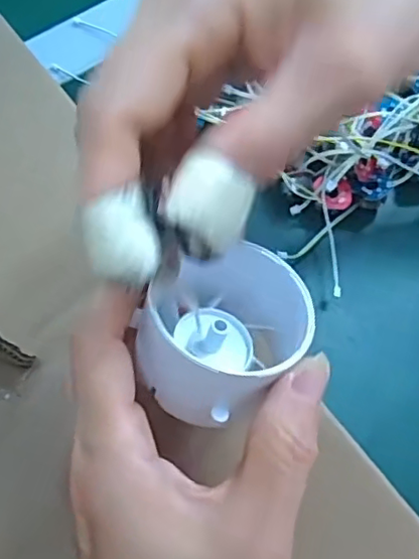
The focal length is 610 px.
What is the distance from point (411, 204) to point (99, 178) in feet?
0.830

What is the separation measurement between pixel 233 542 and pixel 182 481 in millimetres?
19

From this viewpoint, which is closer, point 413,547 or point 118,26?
point 413,547

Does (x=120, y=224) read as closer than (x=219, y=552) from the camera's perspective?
Yes

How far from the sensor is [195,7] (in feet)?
0.412

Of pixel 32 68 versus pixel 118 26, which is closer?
pixel 32 68

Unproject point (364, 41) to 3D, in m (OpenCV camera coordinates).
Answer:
(0.033, -0.052, 0.137)

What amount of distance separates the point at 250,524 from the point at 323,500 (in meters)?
0.071

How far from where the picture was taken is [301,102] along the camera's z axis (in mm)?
137

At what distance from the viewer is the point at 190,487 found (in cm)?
16.6

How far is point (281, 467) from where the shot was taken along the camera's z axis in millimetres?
164

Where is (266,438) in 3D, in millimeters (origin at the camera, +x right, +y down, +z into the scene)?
(14, 42, 167)

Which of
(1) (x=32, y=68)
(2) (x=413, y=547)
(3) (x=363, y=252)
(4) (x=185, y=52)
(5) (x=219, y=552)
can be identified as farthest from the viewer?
(3) (x=363, y=252)

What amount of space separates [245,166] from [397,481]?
20.9 cm

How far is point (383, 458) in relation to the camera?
29.8 centimetres

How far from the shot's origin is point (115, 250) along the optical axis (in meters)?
0.134

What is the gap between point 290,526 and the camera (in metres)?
0.162

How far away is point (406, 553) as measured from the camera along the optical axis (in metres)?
0.218

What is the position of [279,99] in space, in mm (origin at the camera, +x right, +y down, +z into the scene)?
(15, -40, 137)

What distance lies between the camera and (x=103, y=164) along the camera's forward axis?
130mm

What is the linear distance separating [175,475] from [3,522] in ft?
0.364

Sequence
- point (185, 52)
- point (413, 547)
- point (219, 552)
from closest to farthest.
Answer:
point (185, 52), point (219, 552), point (413, 547)
